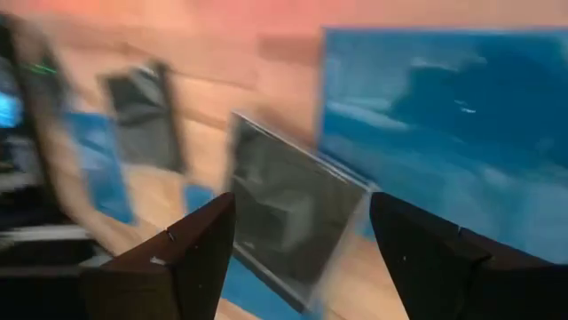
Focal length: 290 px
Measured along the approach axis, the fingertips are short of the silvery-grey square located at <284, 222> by 12.4 centimeters.
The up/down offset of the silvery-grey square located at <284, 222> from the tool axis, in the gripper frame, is 8.6 centimeters down.
